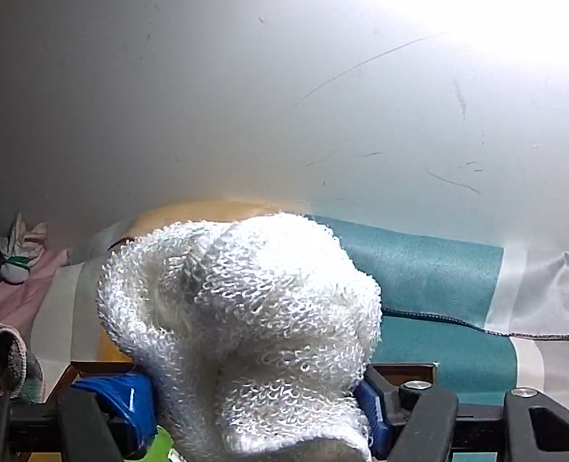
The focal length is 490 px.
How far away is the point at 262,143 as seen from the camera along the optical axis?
555 millimetres

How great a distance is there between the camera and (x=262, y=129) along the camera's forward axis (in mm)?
545

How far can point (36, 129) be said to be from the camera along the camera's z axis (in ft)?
2.158

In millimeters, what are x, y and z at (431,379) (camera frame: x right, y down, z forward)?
(108, 107, 332)

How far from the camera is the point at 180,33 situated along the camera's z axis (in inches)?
19.97

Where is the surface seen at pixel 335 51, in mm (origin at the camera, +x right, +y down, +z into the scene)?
(52, -182, 467)

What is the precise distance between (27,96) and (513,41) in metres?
0.637

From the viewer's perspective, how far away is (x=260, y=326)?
0.351 ft

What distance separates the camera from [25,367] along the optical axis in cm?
24.0

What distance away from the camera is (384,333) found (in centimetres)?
49.1

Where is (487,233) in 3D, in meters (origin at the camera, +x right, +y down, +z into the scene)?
(0.229, 0.002, 0.518)

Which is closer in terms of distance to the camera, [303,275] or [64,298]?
[303,275]

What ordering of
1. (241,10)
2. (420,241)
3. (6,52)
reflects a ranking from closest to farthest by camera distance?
(241,10)
(420,241)
(6,52)

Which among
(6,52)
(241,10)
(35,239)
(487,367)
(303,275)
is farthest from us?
(35,239)

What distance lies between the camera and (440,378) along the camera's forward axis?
44.0 centimetres

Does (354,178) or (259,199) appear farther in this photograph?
(259,199)

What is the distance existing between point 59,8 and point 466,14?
482 millimetres

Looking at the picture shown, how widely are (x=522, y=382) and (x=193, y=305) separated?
40.6 centimetres

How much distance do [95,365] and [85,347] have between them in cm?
15.8

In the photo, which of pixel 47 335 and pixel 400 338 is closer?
pixel 400 338

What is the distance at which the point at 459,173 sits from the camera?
1.626 feet

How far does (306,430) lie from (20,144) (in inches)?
29.38

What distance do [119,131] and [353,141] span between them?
1.013ft
